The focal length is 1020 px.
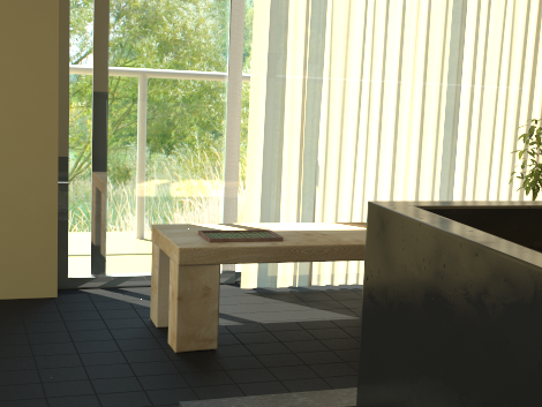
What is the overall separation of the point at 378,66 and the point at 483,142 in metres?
0.69

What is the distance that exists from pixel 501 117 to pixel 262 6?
137 centimetres

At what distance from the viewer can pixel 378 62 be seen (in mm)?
4892

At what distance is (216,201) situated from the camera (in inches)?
196

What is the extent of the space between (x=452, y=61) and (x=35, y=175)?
205cm

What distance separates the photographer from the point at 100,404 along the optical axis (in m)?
3.29

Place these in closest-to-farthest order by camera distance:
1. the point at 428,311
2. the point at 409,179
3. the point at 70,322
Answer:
the point at 428,311 < the point at 70,322 < the point at 409,179

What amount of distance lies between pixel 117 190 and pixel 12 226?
0.52 m

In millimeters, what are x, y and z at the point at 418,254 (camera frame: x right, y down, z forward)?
(350, 121, 2417)

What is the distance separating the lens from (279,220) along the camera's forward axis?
4.86 m

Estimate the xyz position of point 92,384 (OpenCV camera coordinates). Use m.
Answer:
(-0.59, 0.60, 3.48)

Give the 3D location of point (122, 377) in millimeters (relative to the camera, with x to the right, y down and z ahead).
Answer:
(-504, 597, 3561)

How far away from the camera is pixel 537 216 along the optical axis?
2771mm

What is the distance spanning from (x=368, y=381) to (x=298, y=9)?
2.44 metres

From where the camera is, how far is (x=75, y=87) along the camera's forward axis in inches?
186

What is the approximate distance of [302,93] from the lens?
480cm

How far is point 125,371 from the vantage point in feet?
11.9

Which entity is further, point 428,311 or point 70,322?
point 70,322

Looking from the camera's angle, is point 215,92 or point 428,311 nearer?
point 428,311

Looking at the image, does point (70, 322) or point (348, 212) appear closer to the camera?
point (70, 322)

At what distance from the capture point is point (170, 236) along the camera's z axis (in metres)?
4.01

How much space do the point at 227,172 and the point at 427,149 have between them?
38.8 inches

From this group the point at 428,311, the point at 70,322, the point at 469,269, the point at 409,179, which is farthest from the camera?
the point at 409,179
